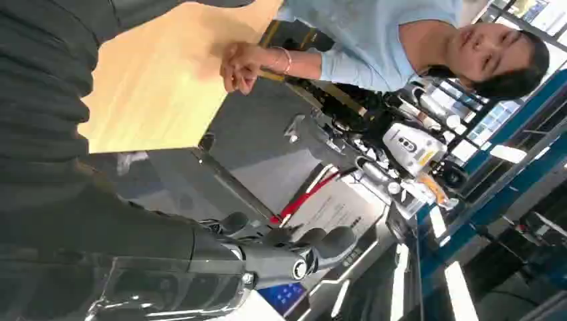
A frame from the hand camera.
Where along the depth axis is the spot at pixel (x=386, y=172), counting from the camera?
A. 7 feet B. 4 feet
Answer:
A
Where along the depth axis is the spot at pixel (x=212, y=147), counting from the camera?
A. 8 feet B. 30 feet C. 58 feet D. 16 feet
Answer:
A
Where along the depth axis is the spot at pixel (x=186, y=124), counting from the camera?
A. 2 feet B. 3 feet C. 1 foot
Answer:
A
Where along the depth axis is the spot at pixel (x=418, y=138), counting from the camera?
A. 3 feet B. 6 feet
Answer:
B
Where along the depth axis is the spot at pixel (x=406, y=113), counting from the camera?
A. 3 feet B. 6 feet C. 14 feet D. 30 feet
Answer:
B
Where along the depth axis is the spot at pixel (x=271, y=101), counting from the camera?
A. 5 feet B. 3 feet C. 1 foot D. 9 feet
Answer:
D
